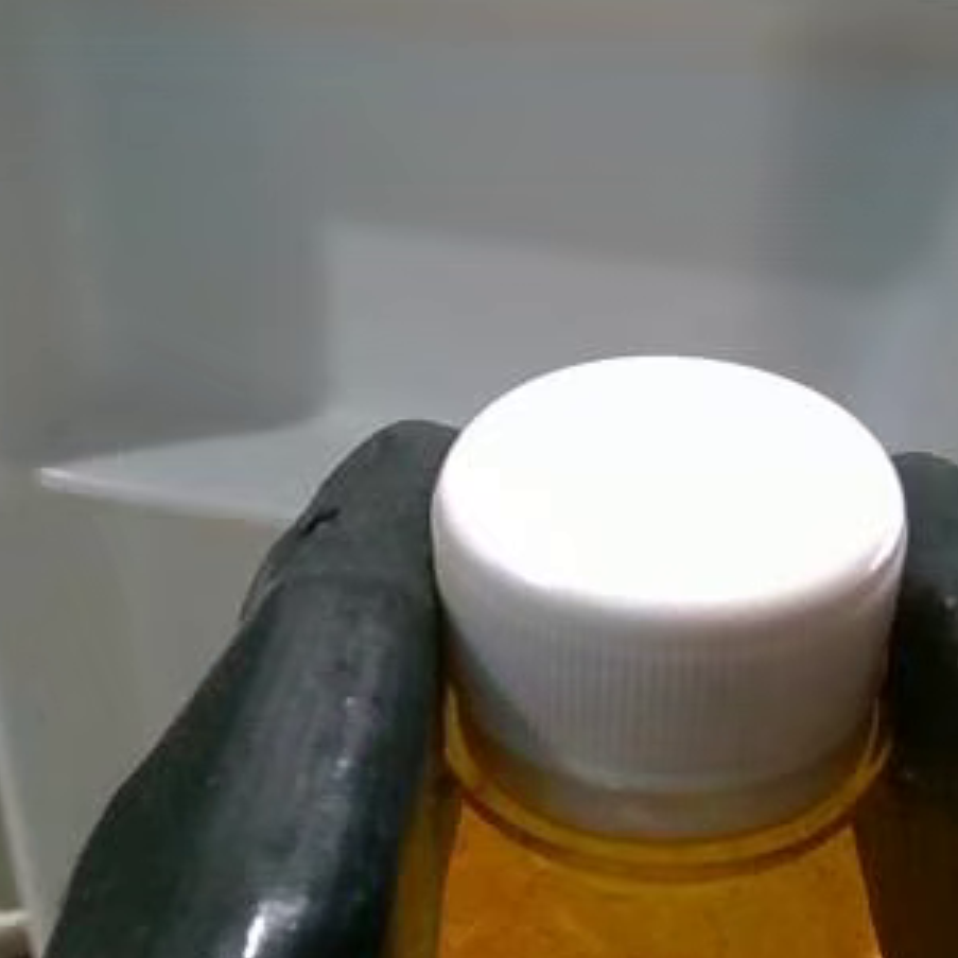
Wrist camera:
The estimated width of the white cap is 25 millimeters.
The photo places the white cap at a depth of 71 millimeters.
